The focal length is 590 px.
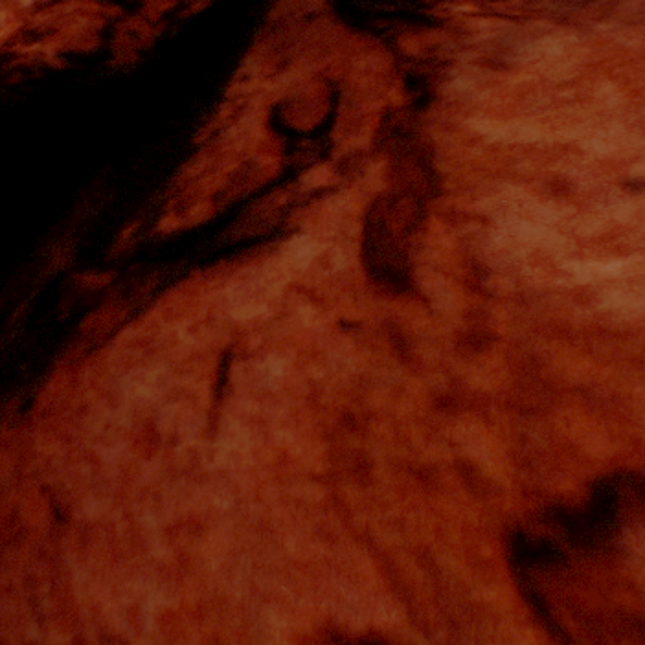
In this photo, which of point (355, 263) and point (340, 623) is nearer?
point (340, 623)

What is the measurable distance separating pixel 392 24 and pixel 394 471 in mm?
3066

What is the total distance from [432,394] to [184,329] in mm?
1700

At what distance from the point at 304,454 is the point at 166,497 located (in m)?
0.86

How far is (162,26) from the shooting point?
4552 mm

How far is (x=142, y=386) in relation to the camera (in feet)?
12.6

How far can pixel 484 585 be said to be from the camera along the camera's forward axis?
8.58ft

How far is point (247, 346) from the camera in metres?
3.56

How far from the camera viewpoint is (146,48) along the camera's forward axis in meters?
4.63

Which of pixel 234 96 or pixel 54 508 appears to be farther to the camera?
pixel 234 96

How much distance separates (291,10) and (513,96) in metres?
1.92

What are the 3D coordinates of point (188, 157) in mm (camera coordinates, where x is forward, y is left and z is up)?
(4516, 1055, 1316)

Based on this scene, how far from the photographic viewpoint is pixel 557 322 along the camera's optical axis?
2.82 meters

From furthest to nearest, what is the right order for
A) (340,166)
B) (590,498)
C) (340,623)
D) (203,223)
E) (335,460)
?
(203,223) > (340,166) > (335,460) > (340,623) > (590,498)

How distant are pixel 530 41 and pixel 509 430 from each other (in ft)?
8.28

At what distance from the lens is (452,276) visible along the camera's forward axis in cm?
314

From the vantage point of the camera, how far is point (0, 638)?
3.62m

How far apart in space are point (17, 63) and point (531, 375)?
421 cm

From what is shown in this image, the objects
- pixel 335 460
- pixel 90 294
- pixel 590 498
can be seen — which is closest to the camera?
pixel 590 498

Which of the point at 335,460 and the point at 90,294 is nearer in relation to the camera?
the point at 335,460

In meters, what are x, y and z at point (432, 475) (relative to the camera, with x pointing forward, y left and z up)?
(2.85, -0.51, -0.68)

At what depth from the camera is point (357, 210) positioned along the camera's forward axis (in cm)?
356

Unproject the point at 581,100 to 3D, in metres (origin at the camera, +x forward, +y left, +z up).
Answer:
(3.31, -1.55, 1.33)
